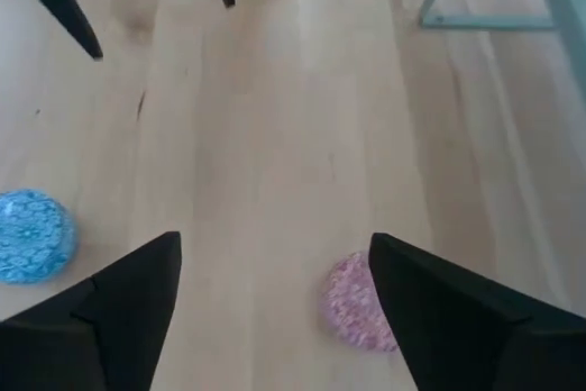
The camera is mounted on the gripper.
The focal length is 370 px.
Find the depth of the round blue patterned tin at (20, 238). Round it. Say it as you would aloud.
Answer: twenty-three centimetres
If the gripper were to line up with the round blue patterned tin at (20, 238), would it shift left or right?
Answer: left
